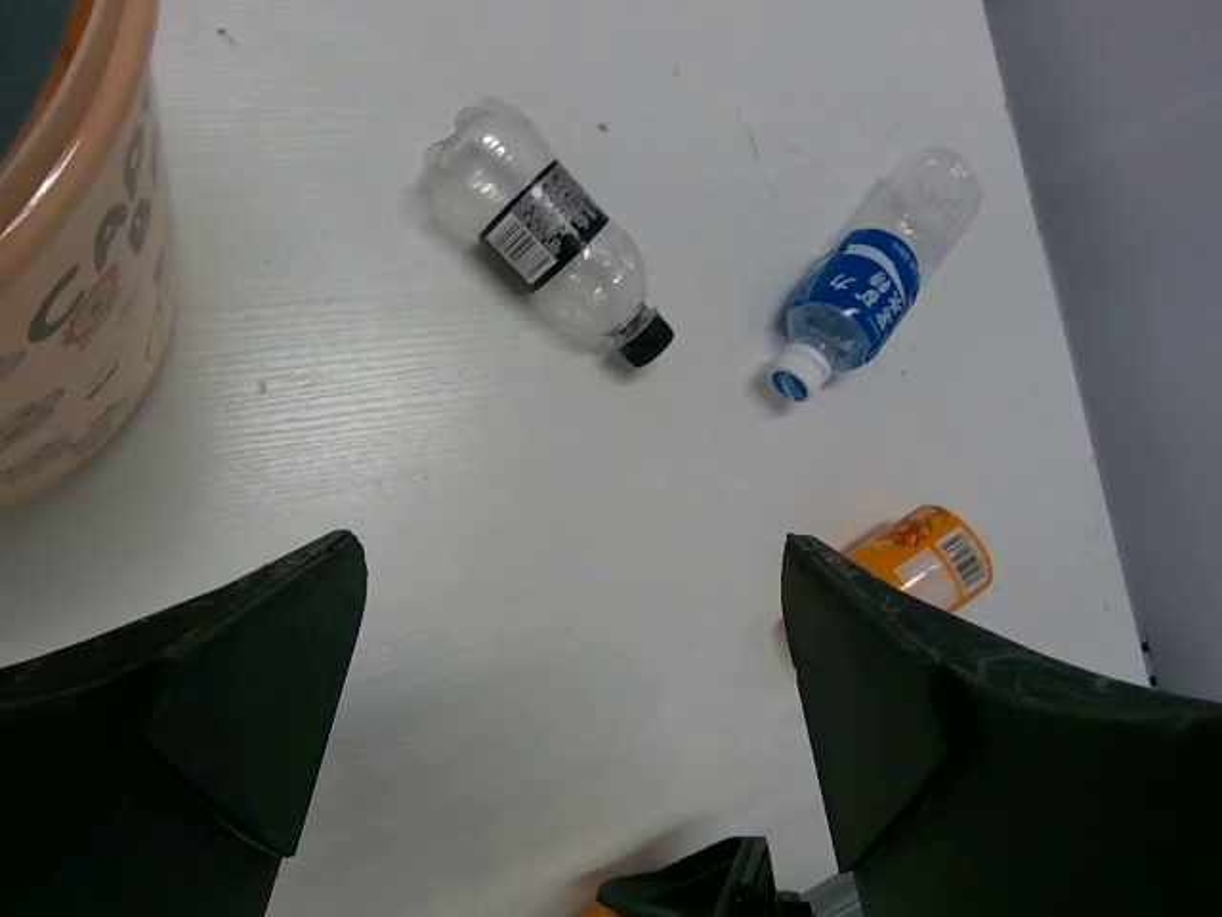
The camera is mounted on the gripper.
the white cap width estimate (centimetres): 3
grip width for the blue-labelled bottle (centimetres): 6
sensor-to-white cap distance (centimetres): 44
